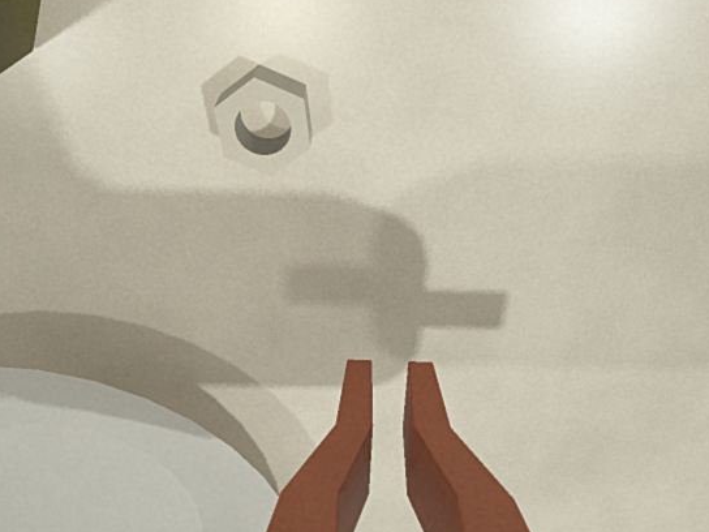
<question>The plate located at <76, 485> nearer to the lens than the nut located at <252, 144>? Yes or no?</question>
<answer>No</answer>
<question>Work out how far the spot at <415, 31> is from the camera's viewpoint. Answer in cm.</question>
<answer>15.2</answer>
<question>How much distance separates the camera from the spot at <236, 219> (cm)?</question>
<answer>17.5</answer>
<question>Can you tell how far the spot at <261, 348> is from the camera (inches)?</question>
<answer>7.7</answer>
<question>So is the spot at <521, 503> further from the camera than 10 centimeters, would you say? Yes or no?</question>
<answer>Yes</answer>
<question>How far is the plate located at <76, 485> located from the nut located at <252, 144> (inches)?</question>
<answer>5.1</answer>
